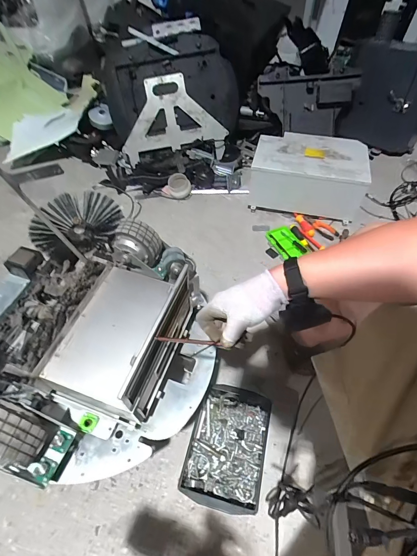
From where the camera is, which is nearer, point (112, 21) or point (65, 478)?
point (65, 478)

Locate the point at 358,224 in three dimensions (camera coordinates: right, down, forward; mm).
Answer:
(603, -213, 1247)

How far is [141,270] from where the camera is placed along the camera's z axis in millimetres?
796

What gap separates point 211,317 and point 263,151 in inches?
38.37

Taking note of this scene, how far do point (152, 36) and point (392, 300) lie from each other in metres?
1.383

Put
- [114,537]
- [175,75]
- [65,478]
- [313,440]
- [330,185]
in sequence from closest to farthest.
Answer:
[65,478] → [114,537] → [313,440] → [330,185] → [175,75]

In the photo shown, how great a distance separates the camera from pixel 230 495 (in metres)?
0.682

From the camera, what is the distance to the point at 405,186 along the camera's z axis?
4.484 ft

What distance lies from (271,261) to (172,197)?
537mm

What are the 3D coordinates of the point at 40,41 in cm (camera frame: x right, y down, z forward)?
(-103.6, -145.8, 192.1)

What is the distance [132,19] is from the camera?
4.049 feet

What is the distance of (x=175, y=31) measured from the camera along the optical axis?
1247 millimetres

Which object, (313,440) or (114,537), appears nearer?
(114,537)

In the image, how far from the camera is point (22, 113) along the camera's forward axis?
168.2cm

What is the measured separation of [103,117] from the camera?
1420 millimetres

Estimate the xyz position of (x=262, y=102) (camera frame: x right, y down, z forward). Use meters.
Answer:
(0.241, -0.785, 1.395)

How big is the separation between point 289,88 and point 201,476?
57.82 inches

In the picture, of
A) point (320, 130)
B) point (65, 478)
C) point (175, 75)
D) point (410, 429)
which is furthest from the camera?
point (320, 130)

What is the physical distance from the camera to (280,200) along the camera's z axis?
1260 mm

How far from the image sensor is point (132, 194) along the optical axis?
4.546ft

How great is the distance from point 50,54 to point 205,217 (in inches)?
66.21

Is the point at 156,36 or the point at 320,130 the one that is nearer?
the point at 156,36

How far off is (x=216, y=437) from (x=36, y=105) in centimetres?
192.8
